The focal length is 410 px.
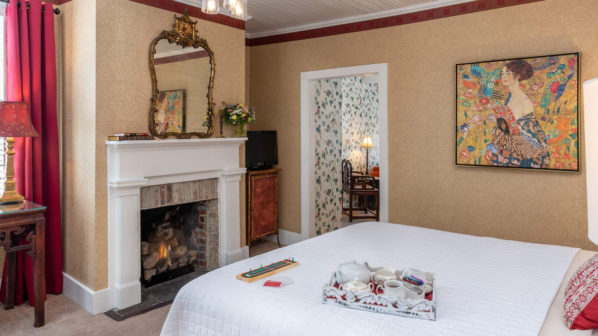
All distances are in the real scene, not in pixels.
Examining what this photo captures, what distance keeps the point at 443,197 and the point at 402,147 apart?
65cm

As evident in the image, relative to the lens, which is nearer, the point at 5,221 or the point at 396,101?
the point at 5,221

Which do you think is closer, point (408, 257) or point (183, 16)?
point (408, 257)

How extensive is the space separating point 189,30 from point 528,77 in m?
3.01

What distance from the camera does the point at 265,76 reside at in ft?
17.4

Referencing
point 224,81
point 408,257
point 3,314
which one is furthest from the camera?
point 224,81

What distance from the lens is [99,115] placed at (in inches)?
123

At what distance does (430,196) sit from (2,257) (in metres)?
3.90

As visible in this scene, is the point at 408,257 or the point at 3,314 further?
the point at 3,314

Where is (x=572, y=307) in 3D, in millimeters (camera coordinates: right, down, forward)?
(1116, 569, 1655)

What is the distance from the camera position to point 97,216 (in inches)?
124

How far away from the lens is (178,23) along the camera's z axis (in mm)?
3596

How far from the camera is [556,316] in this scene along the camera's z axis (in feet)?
5.66

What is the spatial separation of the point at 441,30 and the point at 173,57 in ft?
8.36

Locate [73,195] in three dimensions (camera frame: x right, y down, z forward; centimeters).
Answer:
(-188, 23, 338)

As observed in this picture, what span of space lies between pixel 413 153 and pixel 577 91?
4.84 ft

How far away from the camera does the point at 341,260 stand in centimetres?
245

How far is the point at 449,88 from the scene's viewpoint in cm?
391

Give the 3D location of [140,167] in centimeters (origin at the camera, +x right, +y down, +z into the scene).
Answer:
(-130, -1, 332)

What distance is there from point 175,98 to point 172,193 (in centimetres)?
85

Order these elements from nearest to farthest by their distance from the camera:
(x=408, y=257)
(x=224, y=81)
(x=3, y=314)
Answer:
(x=408, y=257) → (x=3, y=314) → (x=224, y=81)

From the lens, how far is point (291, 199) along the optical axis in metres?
5.18

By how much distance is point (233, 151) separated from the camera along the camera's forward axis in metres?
4.15
